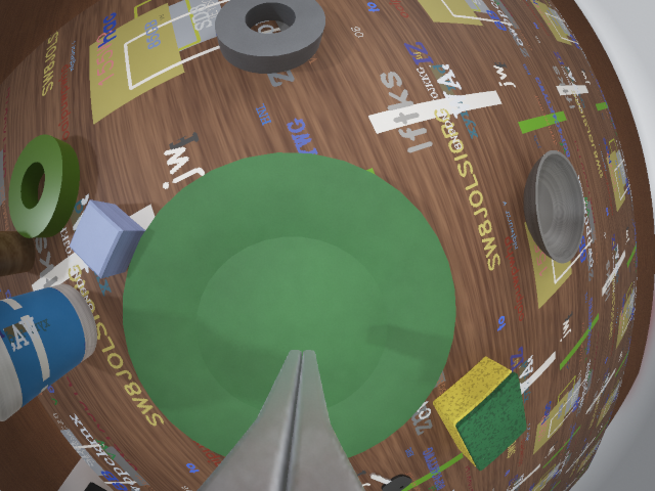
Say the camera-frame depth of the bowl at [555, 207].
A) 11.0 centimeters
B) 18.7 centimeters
B

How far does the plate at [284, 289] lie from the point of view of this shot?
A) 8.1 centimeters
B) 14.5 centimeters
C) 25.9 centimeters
B

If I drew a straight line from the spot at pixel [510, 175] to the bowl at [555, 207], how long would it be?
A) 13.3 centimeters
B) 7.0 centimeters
B

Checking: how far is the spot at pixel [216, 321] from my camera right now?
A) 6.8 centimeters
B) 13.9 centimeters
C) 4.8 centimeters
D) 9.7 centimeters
B

